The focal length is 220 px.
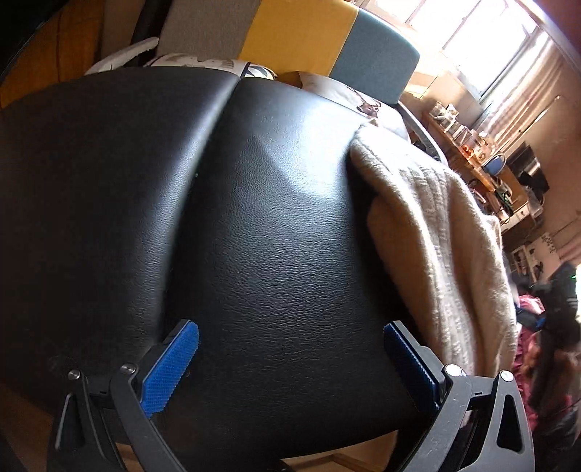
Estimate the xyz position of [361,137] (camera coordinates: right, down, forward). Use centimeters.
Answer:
(10.0, -16.5, 27.2)

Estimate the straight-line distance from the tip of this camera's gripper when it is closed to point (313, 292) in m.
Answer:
0.044

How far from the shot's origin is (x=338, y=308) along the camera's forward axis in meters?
0.172

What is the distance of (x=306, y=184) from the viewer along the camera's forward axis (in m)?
0.221

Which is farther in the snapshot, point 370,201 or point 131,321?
point 370,201

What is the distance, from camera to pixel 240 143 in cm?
22.6

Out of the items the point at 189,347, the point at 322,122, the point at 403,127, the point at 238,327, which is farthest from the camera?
the point at 403,127

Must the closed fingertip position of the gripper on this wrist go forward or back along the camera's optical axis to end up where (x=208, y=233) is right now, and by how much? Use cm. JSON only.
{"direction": "forward", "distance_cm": 3.2}

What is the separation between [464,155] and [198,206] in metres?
1.334

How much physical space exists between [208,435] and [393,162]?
30.5 centimetres

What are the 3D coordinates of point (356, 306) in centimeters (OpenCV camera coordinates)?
(5.5, 4.3, 17.7)

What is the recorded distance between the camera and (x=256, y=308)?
150 mm

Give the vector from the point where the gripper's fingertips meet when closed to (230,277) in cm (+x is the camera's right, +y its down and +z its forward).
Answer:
(-4.2, -1.9, 2.3)

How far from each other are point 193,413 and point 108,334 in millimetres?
74

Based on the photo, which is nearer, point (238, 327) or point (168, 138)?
point (238, 327)

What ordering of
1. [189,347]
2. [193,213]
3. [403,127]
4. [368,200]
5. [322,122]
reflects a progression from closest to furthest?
[189,347] < [193,213] < [368,200] < [322,122] < [403,127]

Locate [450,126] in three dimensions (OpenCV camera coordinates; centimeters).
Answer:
(97.7, -78.5, 93.0)

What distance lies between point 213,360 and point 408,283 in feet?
0.543

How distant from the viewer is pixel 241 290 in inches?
6.01

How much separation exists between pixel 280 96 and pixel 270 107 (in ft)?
0.202

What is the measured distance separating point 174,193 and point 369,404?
23.5 cm

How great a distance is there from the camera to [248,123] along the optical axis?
0.820 feet

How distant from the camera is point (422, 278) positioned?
16.4 centimetres

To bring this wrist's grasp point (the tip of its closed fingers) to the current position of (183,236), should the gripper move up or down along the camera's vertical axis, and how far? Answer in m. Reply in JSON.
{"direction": "up", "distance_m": 0.049}

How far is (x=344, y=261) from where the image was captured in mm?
193

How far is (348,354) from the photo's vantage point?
157 millimetres

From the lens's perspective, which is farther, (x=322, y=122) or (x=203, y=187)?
(x=322, y=122)
